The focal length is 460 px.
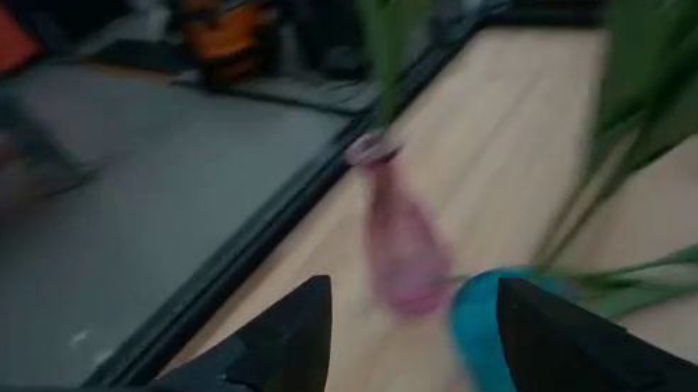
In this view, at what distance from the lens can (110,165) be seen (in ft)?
8.448

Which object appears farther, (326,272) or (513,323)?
(326,272)

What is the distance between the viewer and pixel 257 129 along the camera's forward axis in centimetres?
242.6

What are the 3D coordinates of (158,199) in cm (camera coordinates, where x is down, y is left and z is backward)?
(1.9, 88.4, -218.0)

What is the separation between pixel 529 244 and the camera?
382 mm

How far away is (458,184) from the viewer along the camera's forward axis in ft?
1.523

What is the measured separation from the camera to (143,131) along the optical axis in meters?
2.781

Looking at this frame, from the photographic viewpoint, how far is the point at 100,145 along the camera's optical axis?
2.802m

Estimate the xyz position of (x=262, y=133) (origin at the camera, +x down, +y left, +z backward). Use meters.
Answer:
(-0.317, 0.434, -2.373)

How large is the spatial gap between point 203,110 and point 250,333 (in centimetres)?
287.1

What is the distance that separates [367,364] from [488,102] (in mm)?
361

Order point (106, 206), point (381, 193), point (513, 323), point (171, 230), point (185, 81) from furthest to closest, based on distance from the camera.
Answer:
1. point (185, 81)
2. point (106, 206)
3. point (171, 230)
4. point (381, 193)
5. point (513, 323)

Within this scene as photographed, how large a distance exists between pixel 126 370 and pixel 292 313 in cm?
37.6

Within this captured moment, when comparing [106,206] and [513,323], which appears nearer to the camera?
[513,323]

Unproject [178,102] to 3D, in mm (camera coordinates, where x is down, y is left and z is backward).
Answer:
(-590, 1075, -2982)

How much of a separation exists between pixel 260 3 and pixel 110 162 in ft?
4.231

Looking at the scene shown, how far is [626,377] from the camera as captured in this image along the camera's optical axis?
0.058 m

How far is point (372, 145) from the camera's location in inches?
11.96

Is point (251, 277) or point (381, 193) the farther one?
point (251, 277)

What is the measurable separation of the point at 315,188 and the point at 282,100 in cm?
217.7

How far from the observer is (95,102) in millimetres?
3397

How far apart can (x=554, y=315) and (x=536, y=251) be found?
32.1 cm

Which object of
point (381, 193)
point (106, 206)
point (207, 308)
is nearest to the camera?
point (381, 193)
